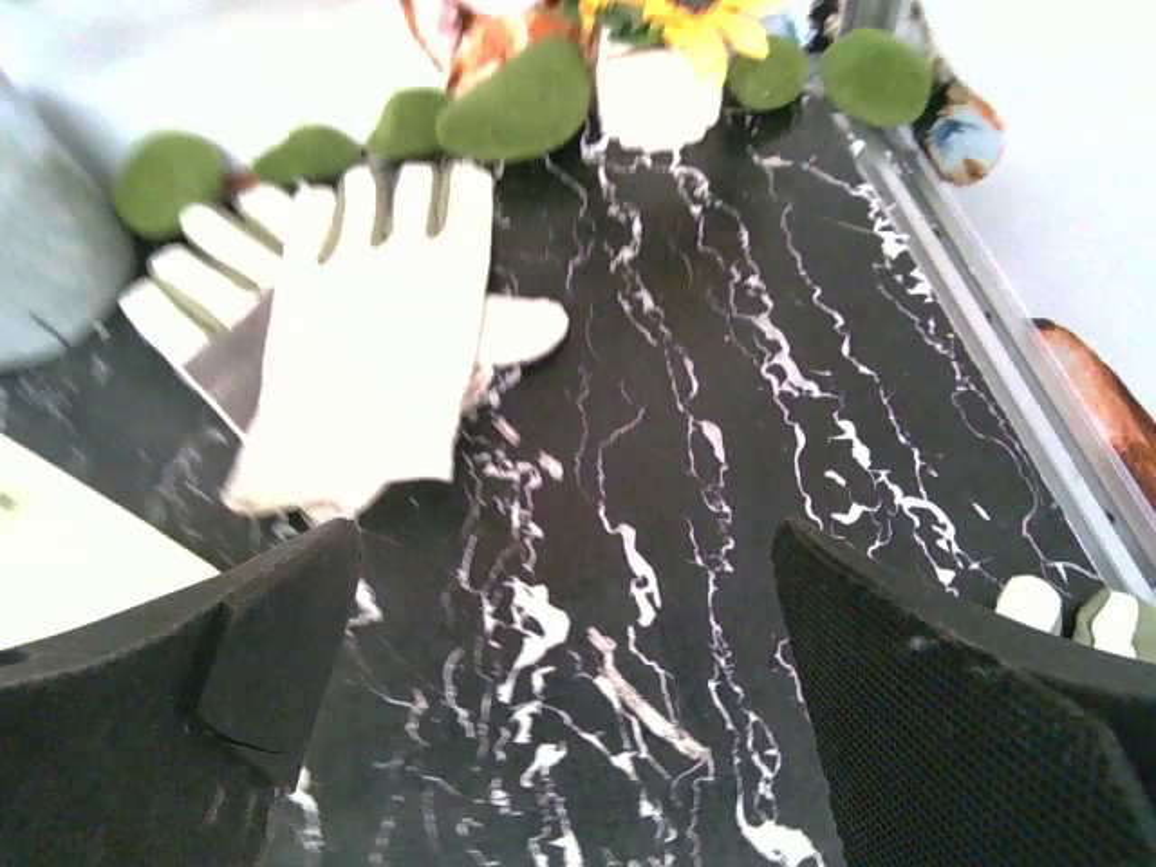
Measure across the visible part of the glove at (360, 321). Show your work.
Actual size ≈ 18.8 cm
Opposite edges: (209, 401), (488, 254)
Size in pixels = √((488 − 209)² + (401 − 254)²) = 315 px
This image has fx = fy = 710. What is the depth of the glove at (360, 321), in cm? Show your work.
Depth = focal length × actual size / size in pixels = 710 × 18.8 / 315 = 42.4 cm
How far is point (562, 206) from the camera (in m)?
0.470
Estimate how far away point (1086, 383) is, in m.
0.405
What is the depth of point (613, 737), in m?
0.314
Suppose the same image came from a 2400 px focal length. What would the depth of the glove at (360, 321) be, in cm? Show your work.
Depth = focal length × actual size / size in pixels = 2400 × 18.8 / 315 = 143.2 cm
